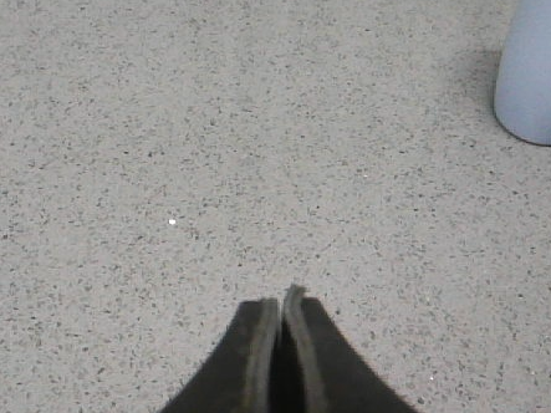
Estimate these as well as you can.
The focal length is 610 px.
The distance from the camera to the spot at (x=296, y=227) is 33.1 centimetres.
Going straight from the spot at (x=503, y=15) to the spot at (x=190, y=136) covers 26.3 centimetres.
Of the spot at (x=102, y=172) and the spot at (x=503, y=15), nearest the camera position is the spot at (x=102, y=172).
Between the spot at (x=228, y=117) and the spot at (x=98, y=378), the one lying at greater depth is the spot at (x=228, y=117).
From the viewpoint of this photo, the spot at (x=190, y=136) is 36.8 centimetres away.
